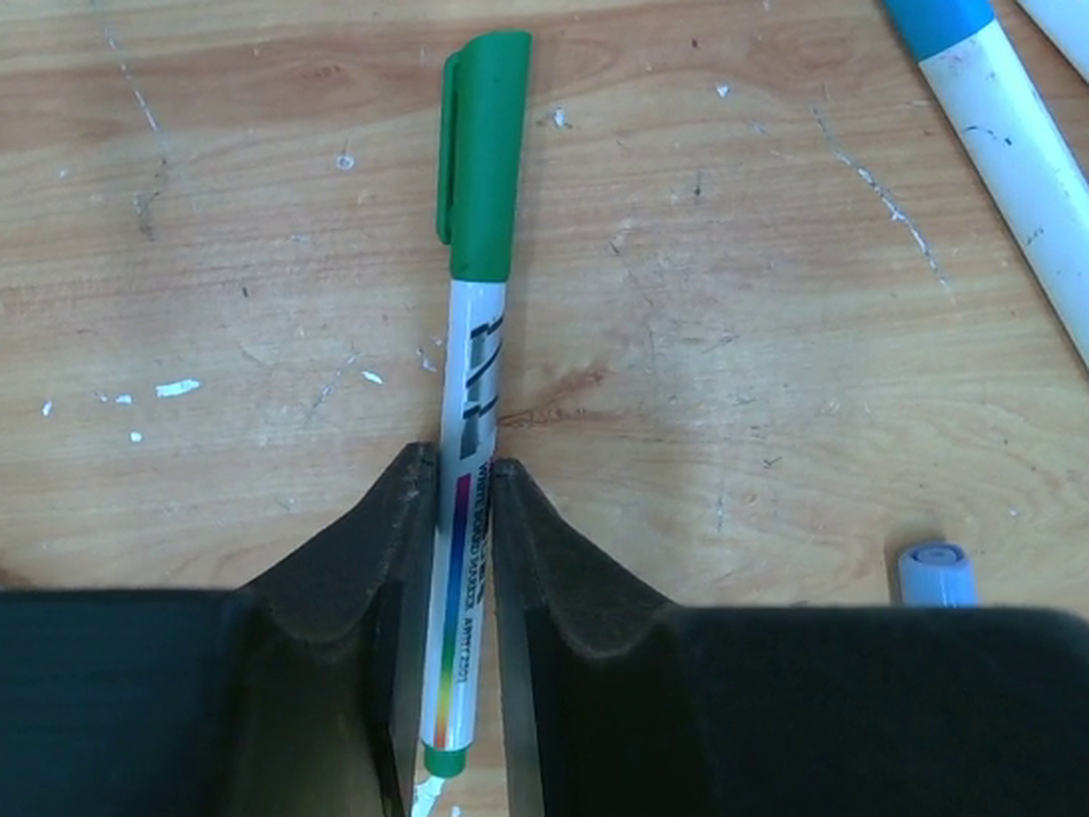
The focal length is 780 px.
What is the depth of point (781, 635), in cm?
3.4
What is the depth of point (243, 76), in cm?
13.9
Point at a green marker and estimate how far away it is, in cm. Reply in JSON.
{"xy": [485, 76], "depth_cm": 12.6}
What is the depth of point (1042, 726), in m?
0.031
